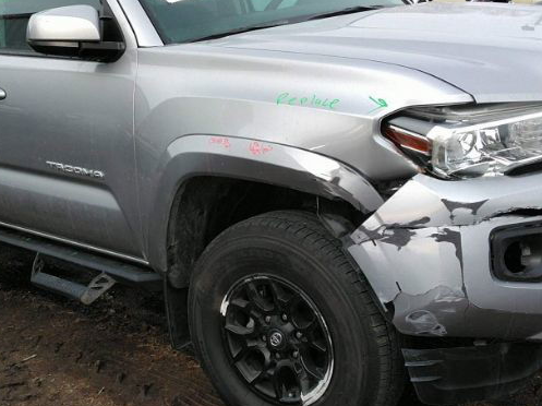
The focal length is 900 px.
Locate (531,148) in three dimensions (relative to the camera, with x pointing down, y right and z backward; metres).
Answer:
(-0.16, 0.77, -2.70)

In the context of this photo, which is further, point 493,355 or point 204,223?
point 204,223

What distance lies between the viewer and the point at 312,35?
3.34m

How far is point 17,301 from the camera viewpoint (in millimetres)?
5046

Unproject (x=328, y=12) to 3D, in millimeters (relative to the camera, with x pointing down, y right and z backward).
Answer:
(-833, 251, -3987)

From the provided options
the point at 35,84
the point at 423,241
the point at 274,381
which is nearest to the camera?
the point at 423,241

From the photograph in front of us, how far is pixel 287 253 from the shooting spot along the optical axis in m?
2.97

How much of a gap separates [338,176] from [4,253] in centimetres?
378

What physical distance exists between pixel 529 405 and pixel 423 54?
1.50 metres

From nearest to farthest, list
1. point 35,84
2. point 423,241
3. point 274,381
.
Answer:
point 423,241 < point 274,381 < point 35,84

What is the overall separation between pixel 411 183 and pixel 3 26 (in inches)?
90.6

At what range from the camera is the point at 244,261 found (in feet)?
10.2

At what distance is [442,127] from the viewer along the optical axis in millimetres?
2633

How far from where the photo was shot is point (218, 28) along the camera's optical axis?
3602mm

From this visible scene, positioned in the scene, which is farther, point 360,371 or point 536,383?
point 536,383

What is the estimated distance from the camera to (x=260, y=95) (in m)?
2.99

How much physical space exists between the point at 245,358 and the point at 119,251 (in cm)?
79

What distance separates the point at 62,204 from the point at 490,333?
1.96m

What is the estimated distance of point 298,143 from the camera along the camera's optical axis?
9.42 ft

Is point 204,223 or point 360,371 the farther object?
point 204,223

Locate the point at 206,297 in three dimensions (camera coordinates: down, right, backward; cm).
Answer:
(35, -24, -327)

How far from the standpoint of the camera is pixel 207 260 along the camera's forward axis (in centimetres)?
325

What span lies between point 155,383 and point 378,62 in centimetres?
184
